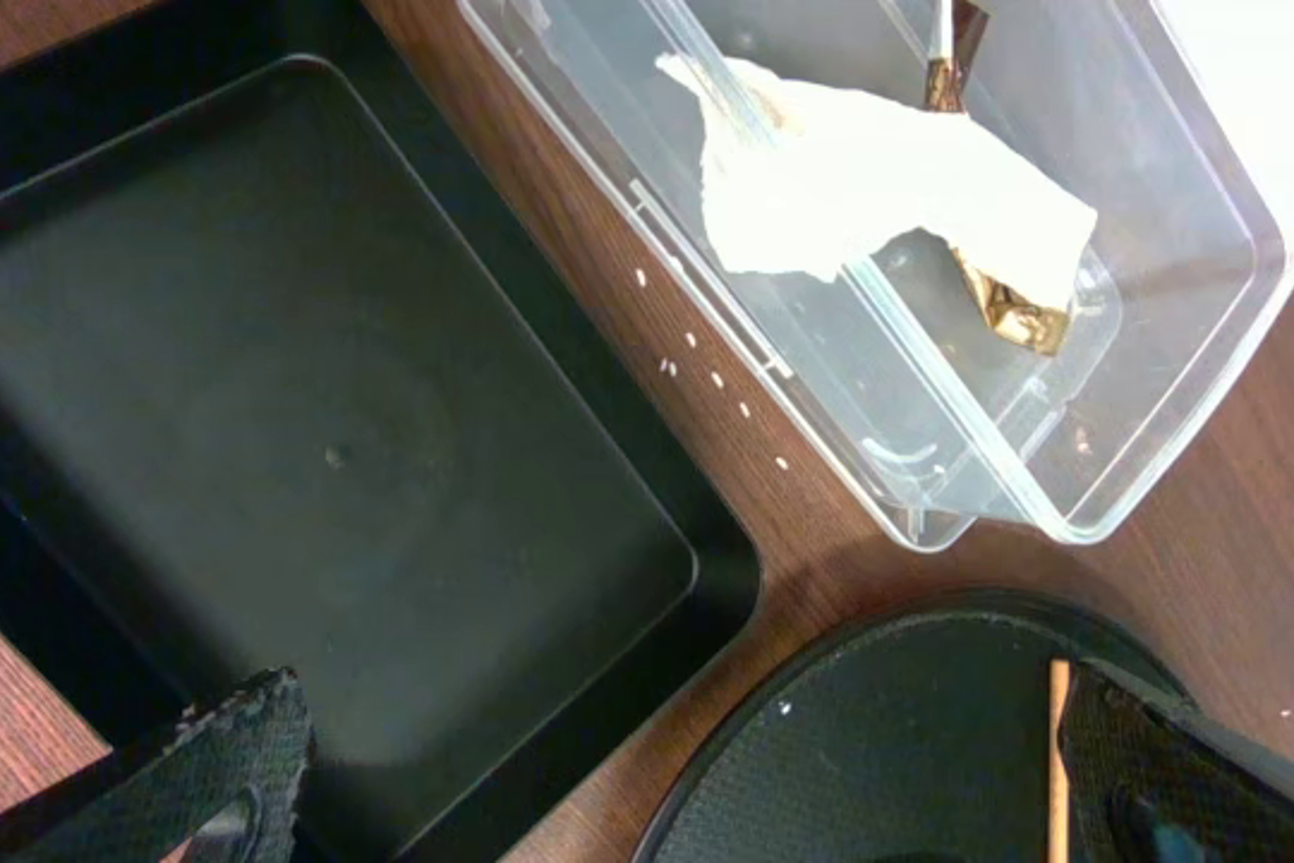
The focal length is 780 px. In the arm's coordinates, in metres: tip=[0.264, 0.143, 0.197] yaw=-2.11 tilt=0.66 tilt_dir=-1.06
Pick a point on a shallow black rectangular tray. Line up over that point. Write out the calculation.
Shallow black rectangular tray: pixel (303, 454)
Going straight down, the gripper lands at: (484, 574)
Offset right in the picture ~ -0.064 m
Offset up in the picture ~ 0.042 m
Picture right, in the arm's axes = (cos(yaw), sin(yaw)) = (cos(-2.11), sin(-2.11)) = (-0.513, -0.858)
Picture up, in the arm's axes = (-sin(yaw), cos(yaw)) = (0.858, -0.513)
Move = offset right * picture right + offset up * picture up = -0.064 * (-0.513, -0.858) + 0.042 * (0.858, -0.513) = (0.069, 0.033) m
Target = tip + move = (0.264, 0.143) + (0.069, 0.033) = (0.333, 0.176) m
Length of the move = sqrt(0.069**2 + 0.033**2) = 0.076 m
Lined up before moving (within 0.02 m)? 0.076 >= 0.02, so no
